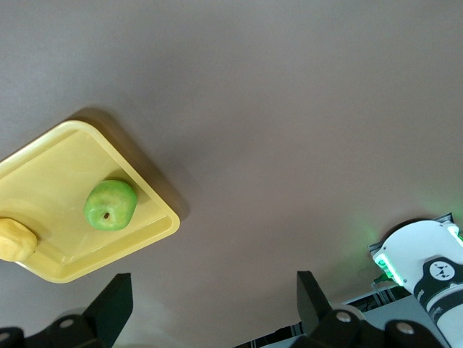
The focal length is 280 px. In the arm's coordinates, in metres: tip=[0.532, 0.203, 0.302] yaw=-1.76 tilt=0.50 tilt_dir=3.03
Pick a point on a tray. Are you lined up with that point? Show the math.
Tray: at (48, 177)
Spot straight below the gripper: (214, 96)
Offset right in the picture ≈ -0.283 m
Offset up in the picture ≈ -0.127 m
Picture right, in the arm's axes = (cos(yaw), sin(yaw)) = (cos(-1.76), sin(-1.76)) = (-0.188, -0.982)
Picture up, in the arm's axes = (-sin(yaw), cos(yaw)) = (0.982, -0.188)
Move = offset right × picture right + offset up × picture up = -0.283 × (-0.188, -0.982) + (-0.127) × (0.982, -0.188) = (-0.072, 0.302) m
Target = tip + move = (0.532, 0.203) + (-0.072, 0.302) = (0.460, 0.505) m
Length of the move = √((-0.072)² + 0.302²) = 0.310 m
Lined up (within 0.02 m)? 0.310 ≥ 0.02, so no
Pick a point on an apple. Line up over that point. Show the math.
Apple: at (110, 206)
Spot straight below the gripper: (214, 96)
Offset right in the picture ≈ -0.167 m
Offset up in the picture ≈ -0.144 m
Picture right, in the arm's axes = (cos(yaw), sin(yaw)) = (cos(-1.76), sin(-1.76)) = (-0.188, -0.982)
Picture up, in the arm's axes = (-sin(yaw), cos(yaw)) = (0.982, -0.188)
Move = offset right × picture right + offset up × picture up = -0.167 × (-0.188, -0.982) + (-0.144) × (0.982, -0.188) = (-0.110, 0.191) m
Target = tip + move = (0.532, 0.203) + (-0.110, 0.191) = (0.422, 0.394) m
Length of the move = √((-0.110)² + 0.191²) = 0.220 m
Lined up already (within 0.02 m)? 0.220 ≥ 0.02, so no
